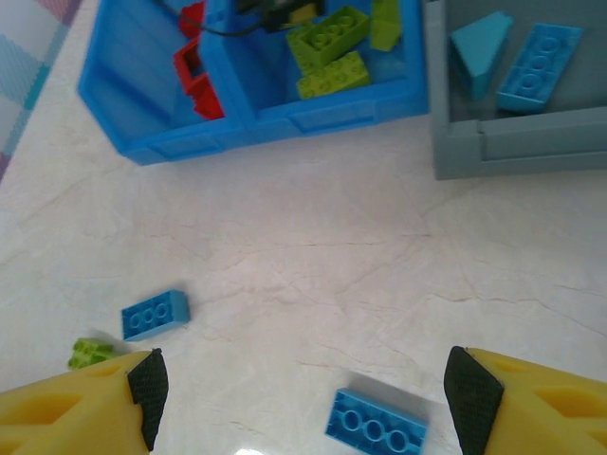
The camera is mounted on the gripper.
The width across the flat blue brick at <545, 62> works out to 3 cm.
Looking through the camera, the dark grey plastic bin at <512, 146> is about 24 cm away.
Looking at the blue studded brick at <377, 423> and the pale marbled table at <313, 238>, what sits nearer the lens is the blue studded brick.
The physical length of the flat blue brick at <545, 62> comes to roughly 7 cm.
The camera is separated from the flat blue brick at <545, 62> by 27 cm.
